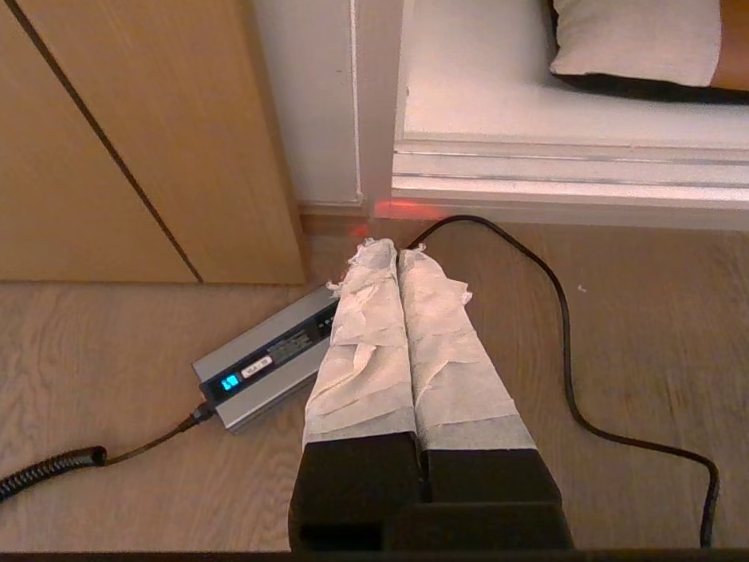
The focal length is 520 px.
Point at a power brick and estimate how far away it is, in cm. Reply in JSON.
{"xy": [266, 370], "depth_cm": 69.4}
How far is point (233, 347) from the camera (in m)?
0.708
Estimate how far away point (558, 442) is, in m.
0.690
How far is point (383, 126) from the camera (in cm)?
65.6
